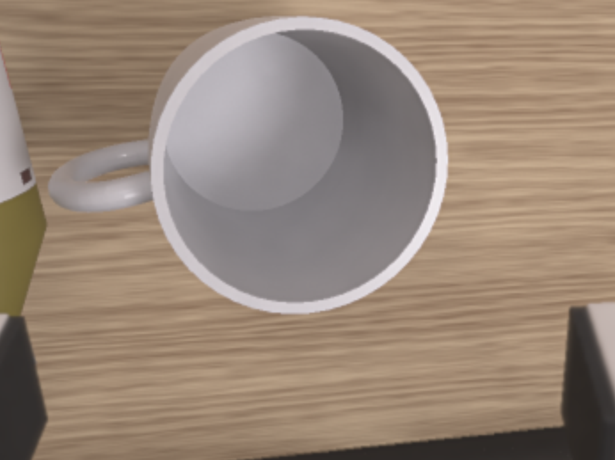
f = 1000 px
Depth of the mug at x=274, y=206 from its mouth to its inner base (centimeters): 10.7
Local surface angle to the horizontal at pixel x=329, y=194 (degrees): 85
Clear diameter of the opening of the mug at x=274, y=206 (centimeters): 8.9
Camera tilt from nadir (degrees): 18
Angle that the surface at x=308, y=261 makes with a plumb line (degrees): 3
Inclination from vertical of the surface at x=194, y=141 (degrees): 90
